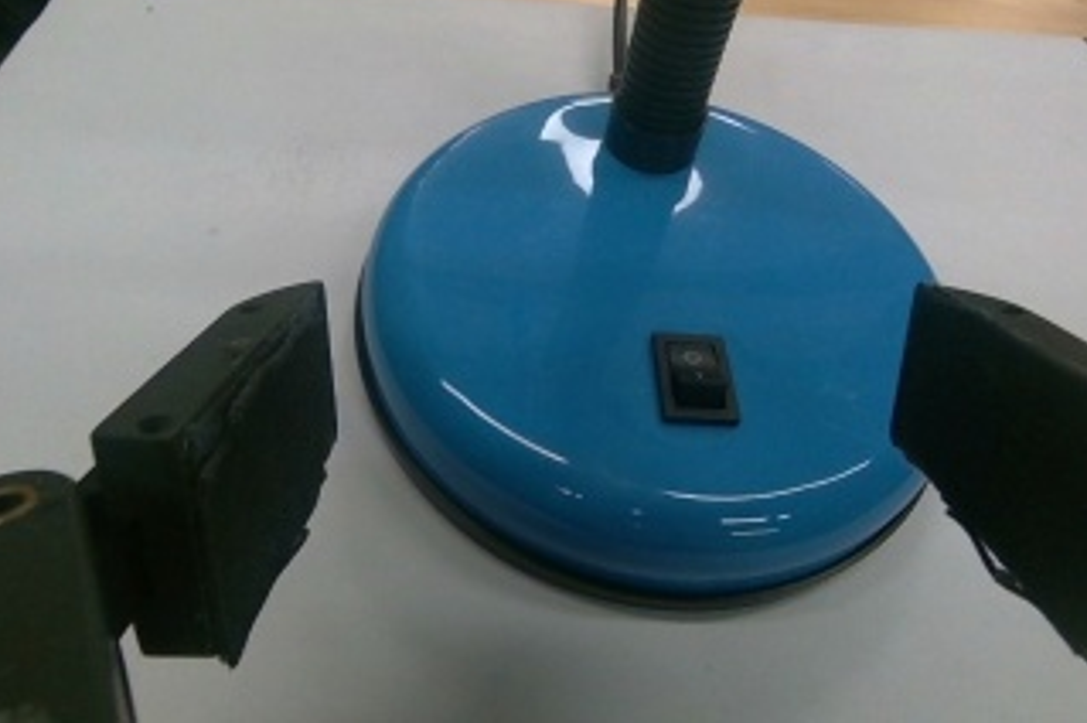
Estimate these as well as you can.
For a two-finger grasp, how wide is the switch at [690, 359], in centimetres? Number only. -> 1.5
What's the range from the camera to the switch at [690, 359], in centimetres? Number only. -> 15.0
